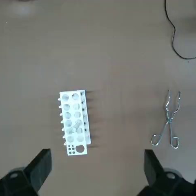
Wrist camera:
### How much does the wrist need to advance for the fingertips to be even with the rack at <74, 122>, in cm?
37.5 cm.

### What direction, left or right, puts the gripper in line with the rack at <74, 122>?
Left.

